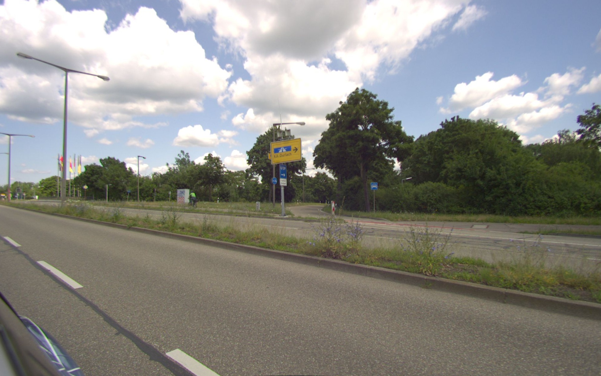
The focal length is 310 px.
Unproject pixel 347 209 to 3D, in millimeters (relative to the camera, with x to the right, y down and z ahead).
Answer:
(6125, 2589, 36685)

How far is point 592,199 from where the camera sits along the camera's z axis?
19.2 meters

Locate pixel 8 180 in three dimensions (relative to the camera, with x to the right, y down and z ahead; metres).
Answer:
(-41.52, -0.88, 45.16)

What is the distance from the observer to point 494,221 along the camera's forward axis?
20.9 m

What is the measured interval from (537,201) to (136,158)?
5269cm

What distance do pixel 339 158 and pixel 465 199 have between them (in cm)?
1353

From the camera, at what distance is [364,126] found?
3052 cm

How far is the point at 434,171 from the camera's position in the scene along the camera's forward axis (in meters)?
42.4

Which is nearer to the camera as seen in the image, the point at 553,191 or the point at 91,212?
the point at 91,212

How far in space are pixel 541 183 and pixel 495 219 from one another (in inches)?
155

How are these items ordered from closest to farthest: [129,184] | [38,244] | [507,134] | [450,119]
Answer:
[38,244] < [450,119] < [507,134] < [129,184]

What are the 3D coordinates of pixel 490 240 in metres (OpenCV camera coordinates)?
(6.56, 1.75, 10.51)

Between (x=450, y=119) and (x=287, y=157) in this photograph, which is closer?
(x=287, y=157)

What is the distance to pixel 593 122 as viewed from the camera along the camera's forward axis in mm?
15653

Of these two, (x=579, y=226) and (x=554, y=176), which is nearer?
(x=579, y=226)

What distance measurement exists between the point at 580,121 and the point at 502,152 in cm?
629

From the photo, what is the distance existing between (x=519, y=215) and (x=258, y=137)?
45.1m

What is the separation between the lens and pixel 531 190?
68.3 feet

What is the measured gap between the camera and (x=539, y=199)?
2033 centimetres

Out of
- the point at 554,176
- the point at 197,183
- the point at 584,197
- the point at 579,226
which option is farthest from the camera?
the point at 197,183

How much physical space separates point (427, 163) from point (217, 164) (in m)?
41.1

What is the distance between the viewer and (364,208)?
1295 inches

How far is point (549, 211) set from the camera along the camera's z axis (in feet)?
65.8
